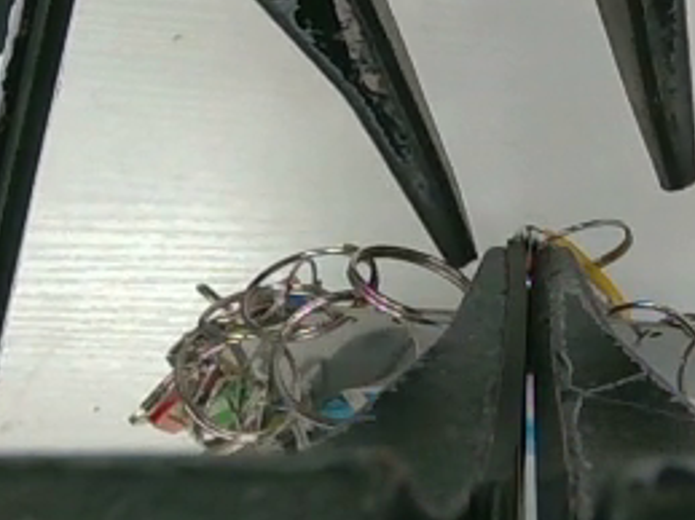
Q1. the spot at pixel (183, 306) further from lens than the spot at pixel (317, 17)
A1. Yes

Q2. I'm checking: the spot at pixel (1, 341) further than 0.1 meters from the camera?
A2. Yes

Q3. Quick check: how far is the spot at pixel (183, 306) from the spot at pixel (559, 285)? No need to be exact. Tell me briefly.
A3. Approximately 0.20 meters.

